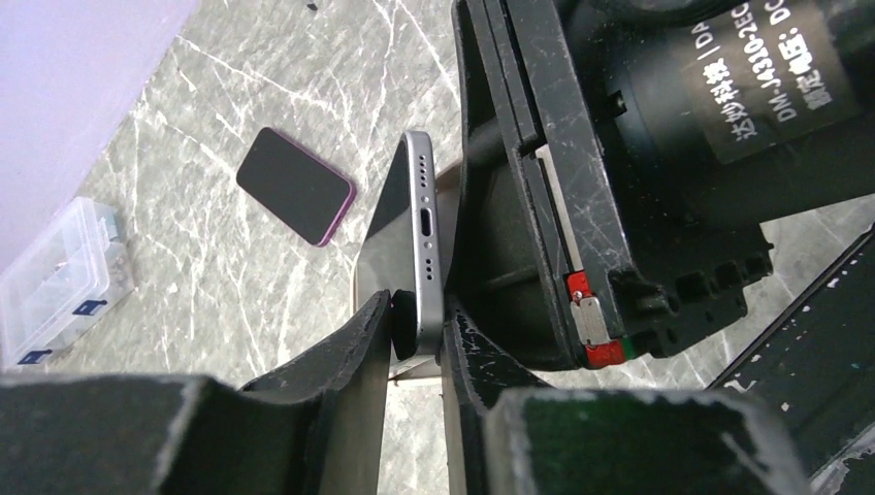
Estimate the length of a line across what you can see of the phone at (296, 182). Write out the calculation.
Physical span: about 7.1 cm
Opposite edges: (274, 214), (315, 157)
Span in the image = sqrt((315 - 274)^2 + (214 - 157)^2) = 70 px
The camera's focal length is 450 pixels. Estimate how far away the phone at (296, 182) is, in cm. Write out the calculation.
Distance = focal length * physical span / span in the image = 450 * 7.1 / 70 = 45.6 cm
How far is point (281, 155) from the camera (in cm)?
45.5
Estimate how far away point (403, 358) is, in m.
0.13
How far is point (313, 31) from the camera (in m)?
0.48
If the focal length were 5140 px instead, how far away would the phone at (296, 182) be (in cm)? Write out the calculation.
Distance = focal length * physical span / span in the image = 5140 * 7.1 / 70 = 521.3 cm
